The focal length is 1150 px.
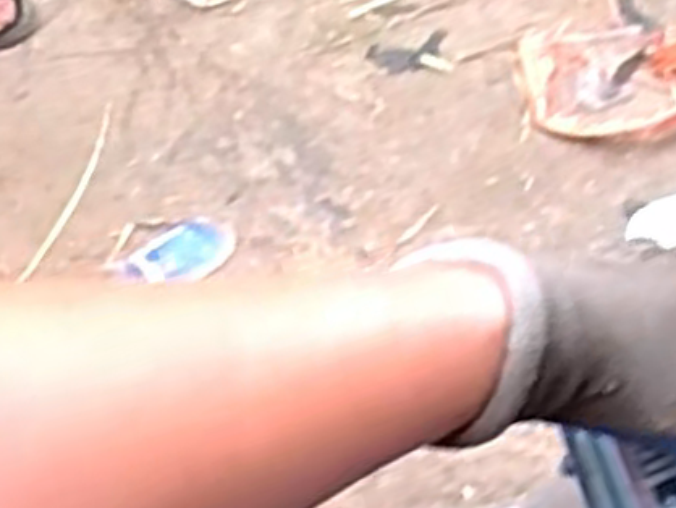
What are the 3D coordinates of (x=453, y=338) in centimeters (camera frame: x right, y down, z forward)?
(3.0, 2.2, 30.6)

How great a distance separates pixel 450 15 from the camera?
1.37 metres

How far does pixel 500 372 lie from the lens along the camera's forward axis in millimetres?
311

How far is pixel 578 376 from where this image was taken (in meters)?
0.32

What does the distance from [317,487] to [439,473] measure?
62.2 cm

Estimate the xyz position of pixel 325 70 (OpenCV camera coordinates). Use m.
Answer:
(-0.014, -0.209, 1.299)

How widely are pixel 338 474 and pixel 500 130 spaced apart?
36.35 inches

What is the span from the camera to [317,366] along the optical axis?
0.942 feet

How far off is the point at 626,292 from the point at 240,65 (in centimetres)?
103.2

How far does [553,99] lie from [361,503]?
0.50m

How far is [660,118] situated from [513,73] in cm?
18.4

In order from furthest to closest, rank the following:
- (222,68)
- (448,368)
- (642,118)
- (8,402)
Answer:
(222,68), (642,118), (448,368), (8,402)

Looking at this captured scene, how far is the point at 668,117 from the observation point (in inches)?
44.62

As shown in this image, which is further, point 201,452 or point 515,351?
point 515,351

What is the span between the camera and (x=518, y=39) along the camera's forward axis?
1292mm

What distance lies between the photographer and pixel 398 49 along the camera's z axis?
4.340 ft

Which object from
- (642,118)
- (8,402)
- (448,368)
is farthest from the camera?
(642,118)

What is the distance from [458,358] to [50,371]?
10.9 cm

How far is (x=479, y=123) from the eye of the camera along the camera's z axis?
1.20 metres

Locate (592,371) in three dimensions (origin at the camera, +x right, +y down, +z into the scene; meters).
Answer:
(0.071, 0.033, 0.327)

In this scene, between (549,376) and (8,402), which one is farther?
(549,376)

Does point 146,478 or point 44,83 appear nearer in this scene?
point 146,478

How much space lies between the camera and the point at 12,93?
1332mm
